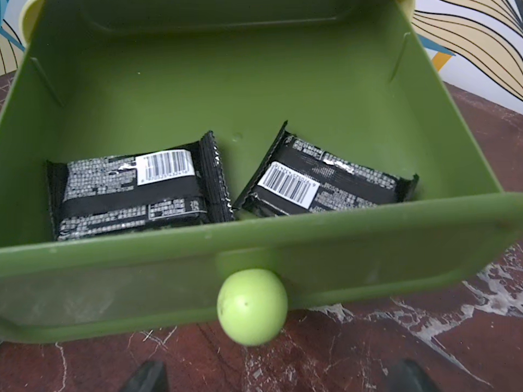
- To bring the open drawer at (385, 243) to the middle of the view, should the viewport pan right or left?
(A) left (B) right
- (B)
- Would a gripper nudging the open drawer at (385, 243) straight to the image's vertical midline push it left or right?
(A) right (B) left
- (B)
